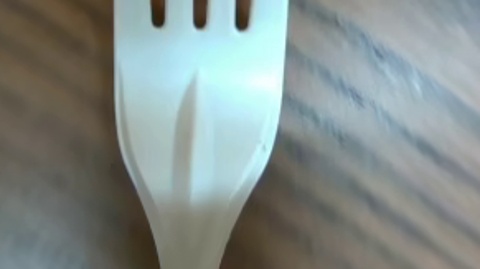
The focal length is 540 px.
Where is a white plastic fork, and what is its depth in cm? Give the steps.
Pixel: (198, 75)
Edge pixels: (121, 143), (272, 143)
Size in pixels = 272 - 121 = 151 px
Real size ≈ 2.6 cm
Depth = focal length * real size / size in pixels = 540 * 2.6 / 151 = 9.3 cm
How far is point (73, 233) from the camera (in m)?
0.101
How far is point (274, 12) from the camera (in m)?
0.088
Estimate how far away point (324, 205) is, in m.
0.099
